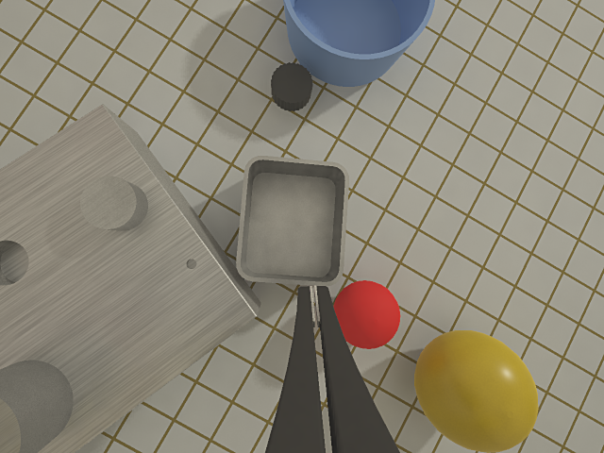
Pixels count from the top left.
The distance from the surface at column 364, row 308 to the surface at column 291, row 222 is 7.8 centimeters.
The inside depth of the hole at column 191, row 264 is 0.3 centimeters.
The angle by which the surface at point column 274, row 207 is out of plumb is 90 degrees.
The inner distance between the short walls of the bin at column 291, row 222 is 7.1 centimeters.
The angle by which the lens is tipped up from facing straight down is 6 degrees.
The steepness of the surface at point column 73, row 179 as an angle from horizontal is 0 degrees.
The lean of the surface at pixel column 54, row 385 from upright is 0 degrees.
